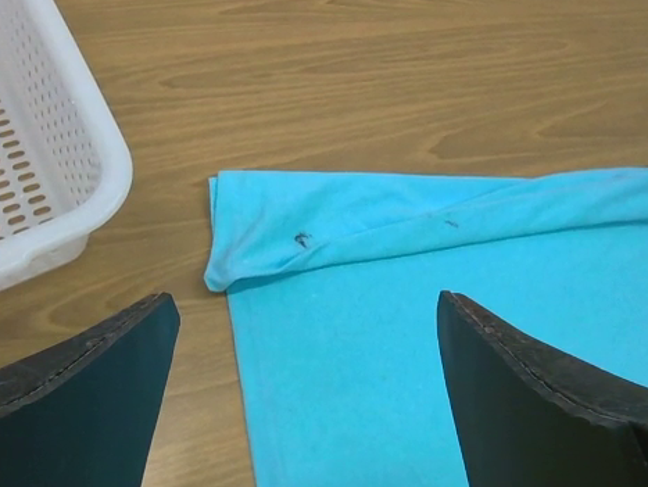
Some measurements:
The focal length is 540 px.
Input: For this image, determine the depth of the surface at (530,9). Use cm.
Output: 54.4 cm
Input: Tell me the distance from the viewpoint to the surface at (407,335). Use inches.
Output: 14.4 in
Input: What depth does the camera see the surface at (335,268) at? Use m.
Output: 0.377 m
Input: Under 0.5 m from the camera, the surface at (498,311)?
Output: yes
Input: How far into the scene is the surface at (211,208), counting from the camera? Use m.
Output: 0.376 m
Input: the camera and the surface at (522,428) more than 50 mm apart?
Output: yes
